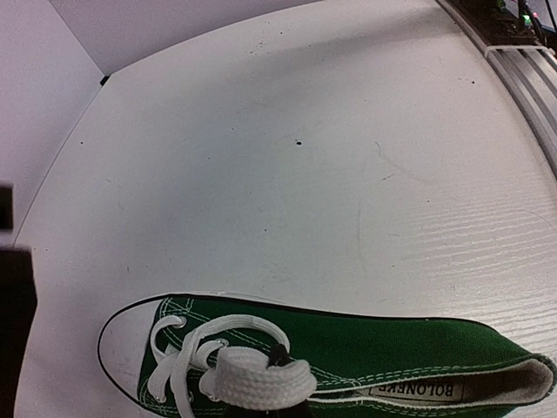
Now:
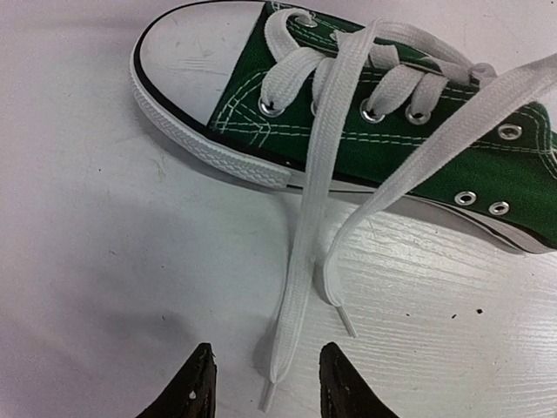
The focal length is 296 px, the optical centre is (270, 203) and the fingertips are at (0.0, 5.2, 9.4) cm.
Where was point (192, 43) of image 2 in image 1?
[120, 351]
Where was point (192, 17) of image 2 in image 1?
[119, 329]
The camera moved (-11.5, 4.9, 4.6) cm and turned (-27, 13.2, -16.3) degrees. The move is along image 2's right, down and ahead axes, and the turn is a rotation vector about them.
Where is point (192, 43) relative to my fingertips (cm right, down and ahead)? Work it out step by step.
Same point in image 1: (120, 351)
Lens distortion: too large to triangulate
Depth by eye ≈ 10.3 cm
Right of the camera ≈ -3.1 cm
Down from the camera ≈ -6.3 cm
From the fingertips = (right, down, depth) - fingertips = (-3.1, -6.3, 10.3) - (0.0, 5.2, 9.4) = (-3.1, -11.5, 0.9) cm
Between the fingers? no
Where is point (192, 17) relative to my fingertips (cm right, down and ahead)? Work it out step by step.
Same point in image 1: (119, 329)
Lens distortion: too large to triangulate
Depth by eye ≈ 10.7 cm
Right of the camera ≈ -3.3 cm
Down from the camera ≈ -7.9 cm
From the fingertips = (right, down, depth) - fingertips = (-3.3, -7.9, 10.7) - (0.0, 5.2, 9.4) = (-3.3, -13.1, 1.3) cm
Between the fingers? no
